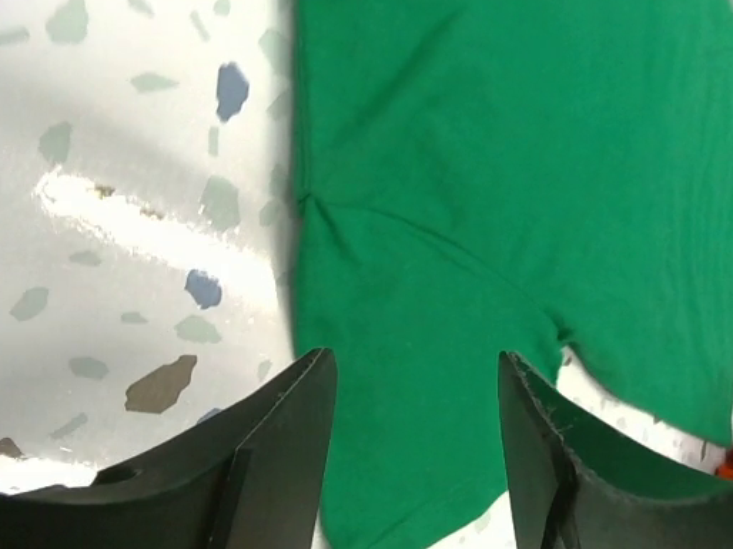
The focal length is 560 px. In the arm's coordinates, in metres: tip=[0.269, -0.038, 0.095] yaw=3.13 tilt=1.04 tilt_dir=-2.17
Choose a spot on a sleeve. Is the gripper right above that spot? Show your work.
Sleeve: pixel (408, 449)
Going straight down, the gripper lands at: (256, 323)
Error right in the picture: about 0.075 m
Error up in the picture: about -0.067 m
Picture right, in the arm's axes = (cos(yaw), sin(yaw)) = (cos(3.13), sin(3.13)) = (-1.000, 0.012)
Picture up, in the arm's axes = (-sin(yaw), cos(yaw)) = (-0.012, -1.000)
Move = error right * picture right + error up * picture up = 0.075 * (-1.000, 0.012) + (-0.067) * (-0.012, -1.000) = (-0.074, 0.068) m
Goal = tip + move = (0.269, -0.038) + (-0.074, 0.068) = (0.195, 0.030) m
Length of the move = sqrt((-0.074)^2 + 0.068^2) = 0.100 m
Lined up (within 0.02 m)? 0.100 >= 0.02, so no
